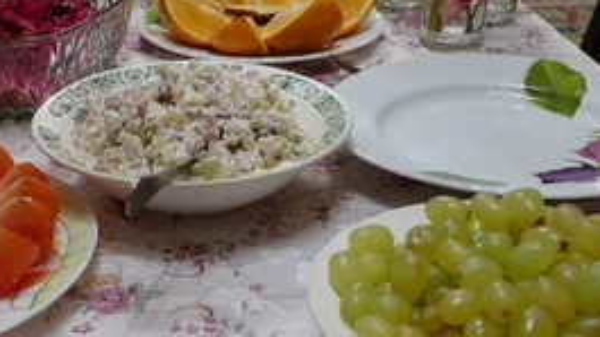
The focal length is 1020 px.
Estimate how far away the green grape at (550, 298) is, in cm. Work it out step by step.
Edge pixels: (527, 280), (575, 318)
True span: about 3.0 cm
Span in the image = sqrt((575 - 527)^2 + (318 - 280)^2) = 61 px
Distance from the camera = focal length * true span / span in the image = 1020 * 3.0 / 61 = 50.2 cm
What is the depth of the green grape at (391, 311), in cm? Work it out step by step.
Edge pixels: (372, 310), (415, 311)
True span: about 2.2 cm
Span in the image = sqrt((415 - 372)^2 + (311 - 310)^2) = 43 px
Distance from the camera = focal length * true span / span in the image = 1020 * 2.2 / 43 = 52.2 cm
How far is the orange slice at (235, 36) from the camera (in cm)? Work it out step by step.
Edge pixels: (210, 45), (265, 45)
True span: about 5.7 cm
Span in the image = 265 - 210 = 55 px
Distance from the camera = focal length * true span / span in the image = 1020 * 5.7 / 55 = 105.7 cm
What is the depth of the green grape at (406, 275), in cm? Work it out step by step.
Edge pixels: (408, 251), (409, 300)
True span: about 2.6 cm
Span in the image = sqrt((409 - 408)^2 + (300 - 251)^2) = 49 px
Distance from the camera = focal length * true span / span in the image = 1020 * 2.6 / 49 = 54.1 cm
